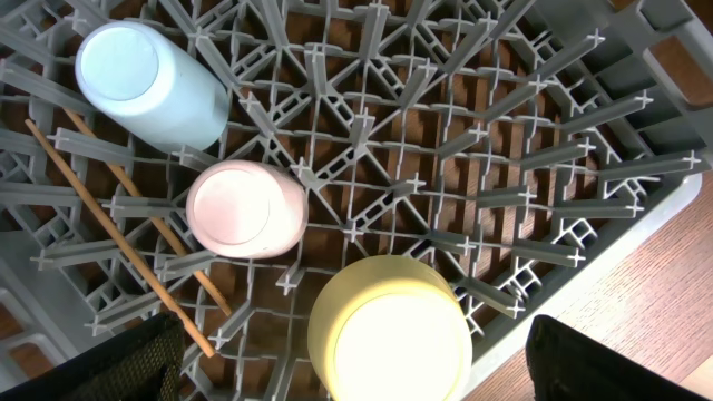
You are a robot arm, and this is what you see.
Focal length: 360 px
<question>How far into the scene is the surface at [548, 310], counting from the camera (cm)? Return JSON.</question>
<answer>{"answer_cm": 31.2}</answer>
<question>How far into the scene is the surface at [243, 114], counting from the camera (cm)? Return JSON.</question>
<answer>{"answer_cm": 30.9}</answer>
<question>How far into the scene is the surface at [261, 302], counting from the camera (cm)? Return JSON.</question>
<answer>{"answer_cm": 30.9}</answer>
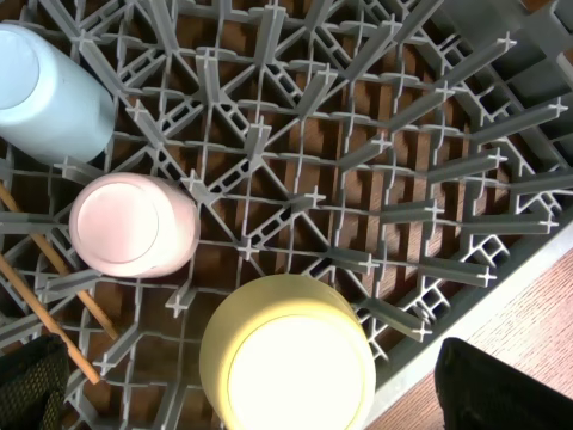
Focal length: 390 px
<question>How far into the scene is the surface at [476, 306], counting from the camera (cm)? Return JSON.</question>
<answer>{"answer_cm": 33.0}</answer>
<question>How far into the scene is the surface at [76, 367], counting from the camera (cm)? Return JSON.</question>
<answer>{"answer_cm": 28.3}</answer>
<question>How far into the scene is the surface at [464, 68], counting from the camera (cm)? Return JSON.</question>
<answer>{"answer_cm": 29.5}</answer>
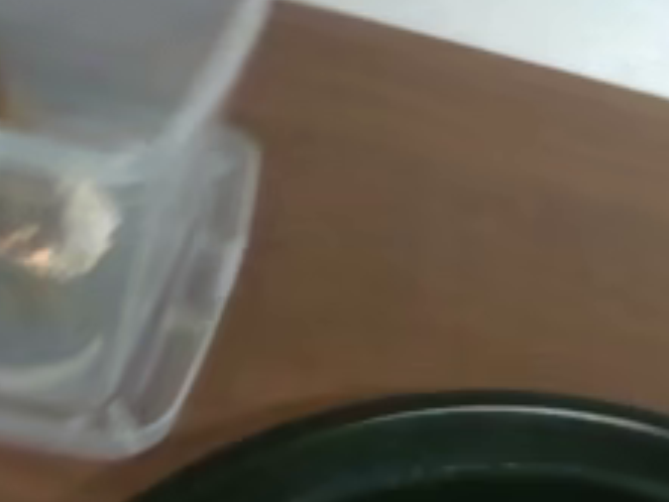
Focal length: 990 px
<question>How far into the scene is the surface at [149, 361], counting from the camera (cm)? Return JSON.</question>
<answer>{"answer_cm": 32.4}</answer>
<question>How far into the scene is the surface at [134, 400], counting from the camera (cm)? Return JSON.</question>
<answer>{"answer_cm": 30.9}</answer>
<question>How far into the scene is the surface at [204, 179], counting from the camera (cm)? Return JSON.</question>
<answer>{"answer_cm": 40.9}</answer>
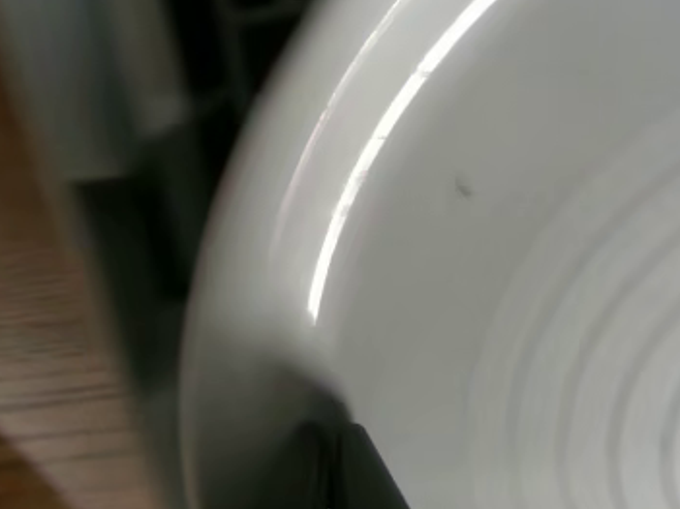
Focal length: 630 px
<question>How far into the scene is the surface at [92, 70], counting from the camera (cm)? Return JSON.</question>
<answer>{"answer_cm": 15.3}</answer>
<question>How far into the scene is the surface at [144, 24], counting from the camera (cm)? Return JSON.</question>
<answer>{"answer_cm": 14.8}</answer>
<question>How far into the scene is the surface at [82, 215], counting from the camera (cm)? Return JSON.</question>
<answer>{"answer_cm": 17.4}</answer>
